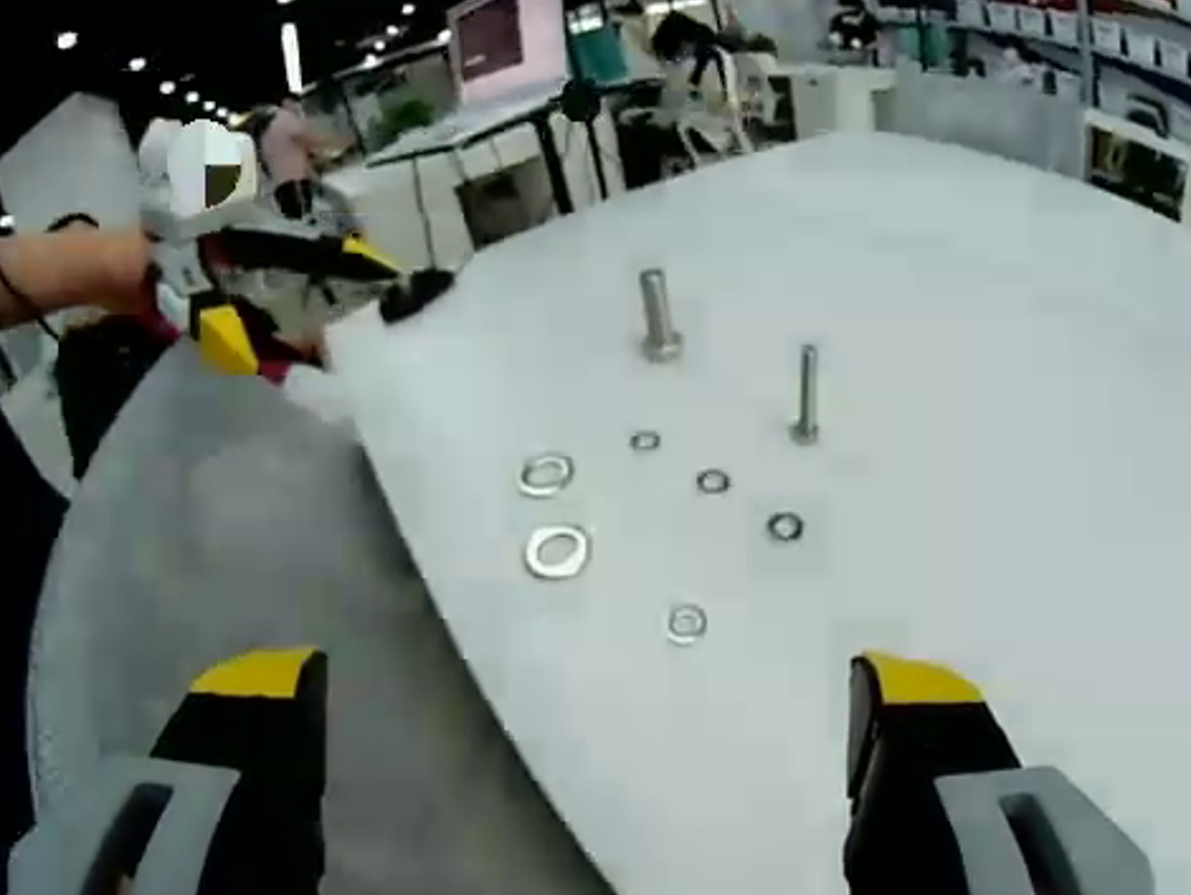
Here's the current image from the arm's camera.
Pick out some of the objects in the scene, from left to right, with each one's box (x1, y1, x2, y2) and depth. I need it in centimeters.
metal washer: [517, 451, 575, 499]; 31.0 cm
metal washer: [525, 525, 590, 581]; 25.5 cm
metal bolt: [639, 269, 682, 363]; 37.5 cm
metal washer: [666, 603, 707, 647]; 21.0 cm
metal washer: [765, 512, 806, 543]; 23.4 cm
metal bolt: [791, 345, 818, 444]; 27.7 cm

